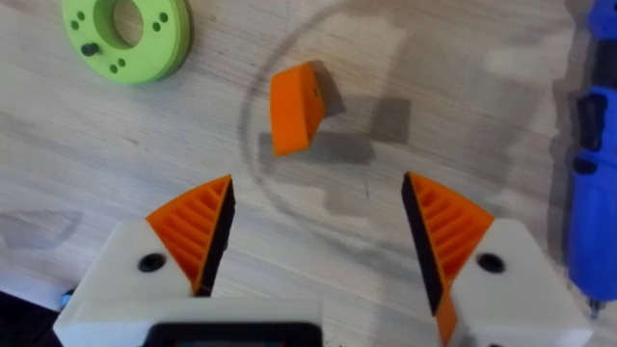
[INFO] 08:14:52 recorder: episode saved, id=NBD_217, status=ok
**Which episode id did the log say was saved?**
The saved episode id was NBD_217.

**Is the distance from the camera to the orange ribbed wedge seen at 293,106 greater than the distance to the point at 459,37? Answer in JSON.**
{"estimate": false}

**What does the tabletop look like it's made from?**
It looks like light-coloured wood with a visible grain.

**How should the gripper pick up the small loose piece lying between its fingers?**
Centre the fingers on either side of it and close them gently so it doesn't tip or slip.

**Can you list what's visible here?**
Green ring, small orange piece, blue tool-like object, gripper fingers, tabletop

